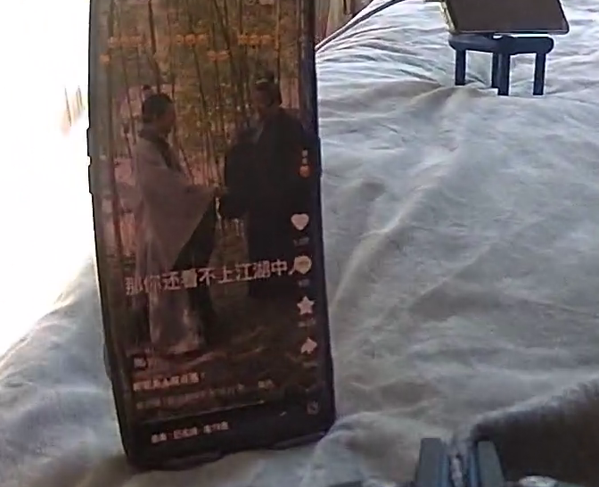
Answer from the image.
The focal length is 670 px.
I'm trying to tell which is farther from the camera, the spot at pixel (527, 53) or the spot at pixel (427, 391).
spot at pixel (527, 53)
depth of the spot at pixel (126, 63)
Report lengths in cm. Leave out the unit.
19.6
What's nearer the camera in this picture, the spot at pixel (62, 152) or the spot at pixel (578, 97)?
spot at pixel (578, 97)
